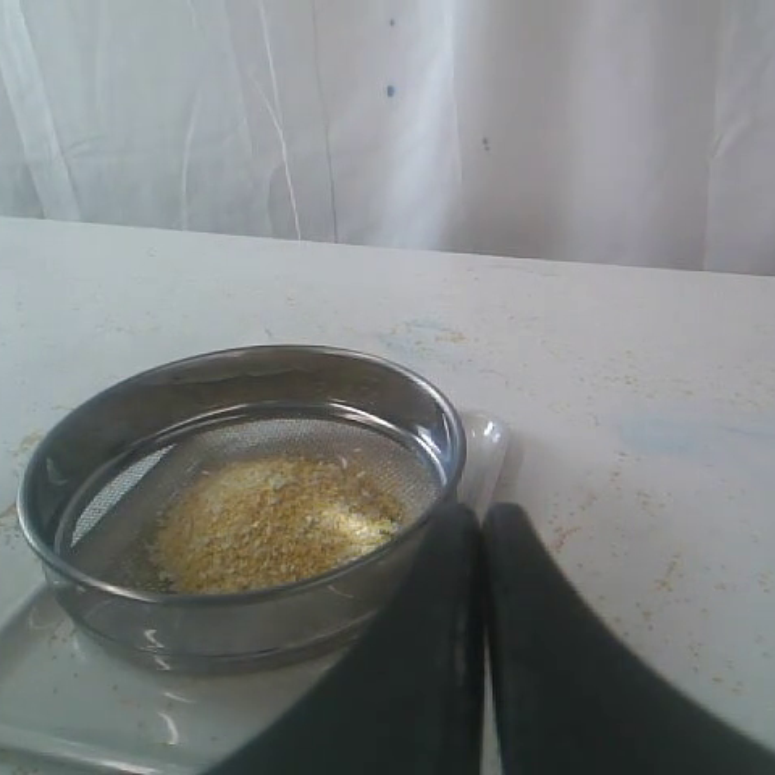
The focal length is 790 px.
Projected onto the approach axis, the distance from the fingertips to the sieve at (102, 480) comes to 27.9 cm.
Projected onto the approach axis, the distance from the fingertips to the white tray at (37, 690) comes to 16.1 cm.
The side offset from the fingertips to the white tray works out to 17.4 cm left.
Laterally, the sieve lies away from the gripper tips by 19.2 cm left.
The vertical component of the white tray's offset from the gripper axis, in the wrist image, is 16.9 cm down.
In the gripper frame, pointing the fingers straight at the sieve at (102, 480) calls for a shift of 19.2 cm left and 13.8 cm down.
